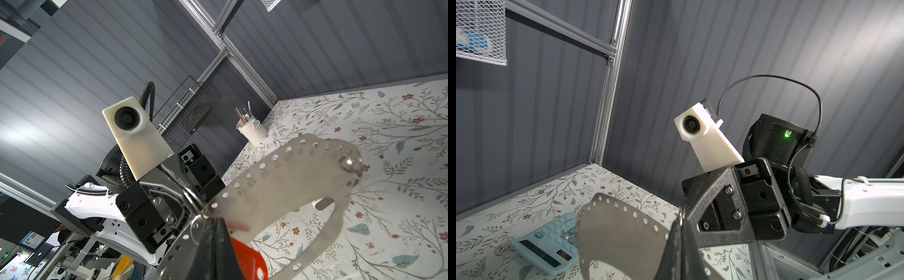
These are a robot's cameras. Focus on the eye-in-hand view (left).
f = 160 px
distance camera to the spot at 128,123 - 16cm.
range the spot at 135,55 to the spot at 128,123 - 68cm.
the spot at 385,73 camera distance - 44cm.
lens-to-spot at 120,41 distance - 67cm.
estimated 3D distance, the spot at 63,85 to the spot at 101,147 - 26cm.
lens-to-spot at 101,147 distance - 69cm.
measured distance the spot at 385,73 to the spot at 120,41 - 93cm.
